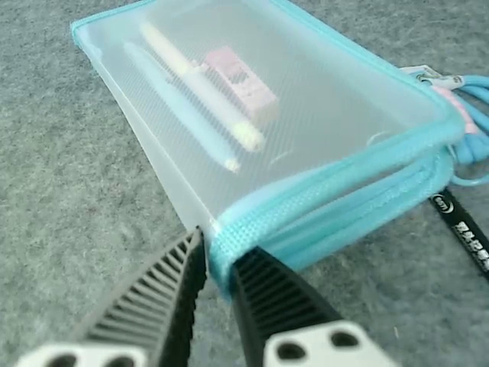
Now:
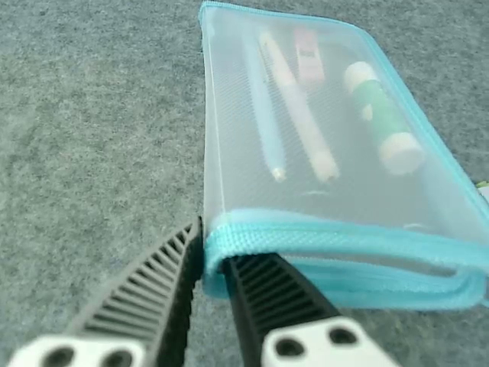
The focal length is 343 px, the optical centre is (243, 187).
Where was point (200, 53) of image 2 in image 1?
[79, 67]
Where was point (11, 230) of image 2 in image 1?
out of view
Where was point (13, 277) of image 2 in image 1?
out of view
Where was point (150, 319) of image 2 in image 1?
on the gripper
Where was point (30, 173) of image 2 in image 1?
out of view
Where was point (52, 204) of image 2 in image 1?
out of view
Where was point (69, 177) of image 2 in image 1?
out of view
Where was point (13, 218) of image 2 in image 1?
out of view
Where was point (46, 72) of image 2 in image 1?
out of view
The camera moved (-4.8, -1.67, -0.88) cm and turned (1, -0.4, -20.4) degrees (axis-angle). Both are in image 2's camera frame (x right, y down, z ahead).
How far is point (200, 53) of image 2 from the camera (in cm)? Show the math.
In image 1: (79, 67)
Lens distortion: small
With the camera's turn undone = (79, 67) rotated by (-1, 0.4, 20.4) degrees = (134, 25)
Shift in x = 134 - 200 = -66 px
Pixels from centre = 134 - 243 = -109 px
Depth = (focal length × move right - pixels from centre × move ahead) / shift = (343 × (-4.8) - (-109) × (-0.88)) / (-66) = (-1646.4 - 95.92) / (-66) = -1742.32 / (-66) = 26.4 cm
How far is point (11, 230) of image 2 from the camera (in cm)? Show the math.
In image 1: out of view, so can't triangulate
Estimated depth ≈ 19.9 cm
